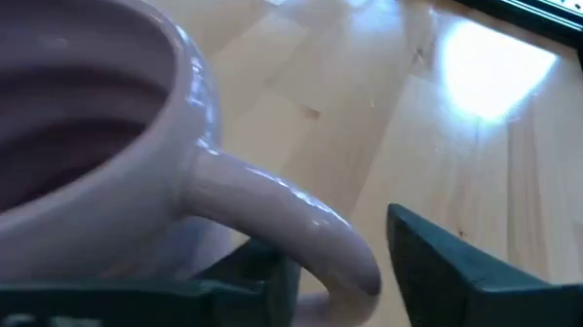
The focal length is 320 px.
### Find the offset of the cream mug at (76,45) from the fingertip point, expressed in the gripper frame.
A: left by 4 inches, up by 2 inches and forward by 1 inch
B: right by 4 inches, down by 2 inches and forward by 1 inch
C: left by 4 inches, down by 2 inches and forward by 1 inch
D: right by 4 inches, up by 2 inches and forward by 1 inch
A

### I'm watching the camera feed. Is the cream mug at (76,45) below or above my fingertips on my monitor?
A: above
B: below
A

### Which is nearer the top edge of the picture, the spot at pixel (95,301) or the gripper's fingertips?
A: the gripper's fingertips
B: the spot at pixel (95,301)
A

